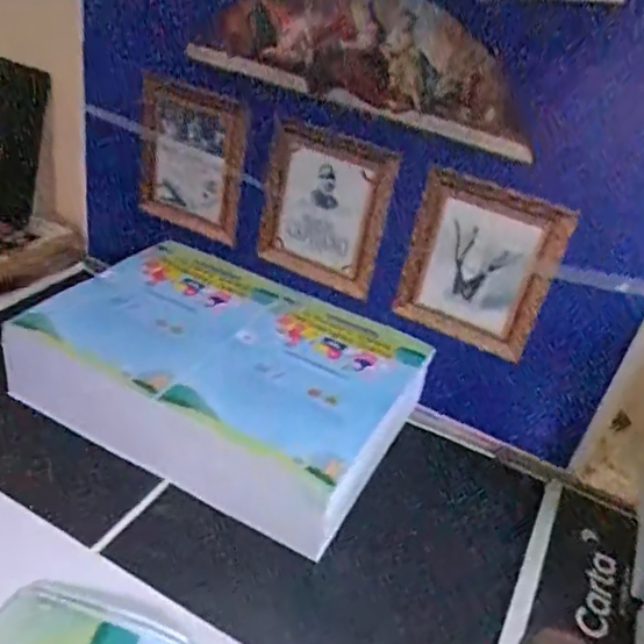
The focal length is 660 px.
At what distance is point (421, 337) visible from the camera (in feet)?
2.122

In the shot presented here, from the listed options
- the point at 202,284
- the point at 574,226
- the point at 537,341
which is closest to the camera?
the point at 574,226

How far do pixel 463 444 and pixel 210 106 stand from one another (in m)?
0.457

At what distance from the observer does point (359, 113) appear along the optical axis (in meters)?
0.609

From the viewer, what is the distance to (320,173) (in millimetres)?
645

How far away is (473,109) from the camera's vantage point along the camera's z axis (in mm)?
574

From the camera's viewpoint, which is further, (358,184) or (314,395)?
(358,184)

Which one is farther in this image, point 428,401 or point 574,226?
point 428,401

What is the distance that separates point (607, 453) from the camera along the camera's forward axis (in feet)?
2.013

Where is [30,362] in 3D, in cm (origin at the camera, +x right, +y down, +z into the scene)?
(-24.9, 3.4, 56.6)

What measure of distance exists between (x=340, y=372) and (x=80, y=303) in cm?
25.3

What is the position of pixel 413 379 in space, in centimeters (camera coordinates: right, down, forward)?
(8.1, 5.1, 58.8)

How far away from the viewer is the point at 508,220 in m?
0.575

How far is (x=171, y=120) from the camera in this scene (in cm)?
75.8

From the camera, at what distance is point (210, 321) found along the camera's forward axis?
0.618 m

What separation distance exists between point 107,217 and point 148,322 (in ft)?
0.769

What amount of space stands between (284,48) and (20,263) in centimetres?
38.0

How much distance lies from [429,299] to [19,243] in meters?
0.447

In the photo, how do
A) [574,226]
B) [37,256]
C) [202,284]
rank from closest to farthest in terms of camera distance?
1. [574,226]
2. [202,284]
3. [37,256]

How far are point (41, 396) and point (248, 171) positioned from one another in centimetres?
31.7

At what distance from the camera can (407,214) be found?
632 mm

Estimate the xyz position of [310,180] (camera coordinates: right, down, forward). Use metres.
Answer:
(-0.011, -0.140, 0.654)

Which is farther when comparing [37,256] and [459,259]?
[37,256]
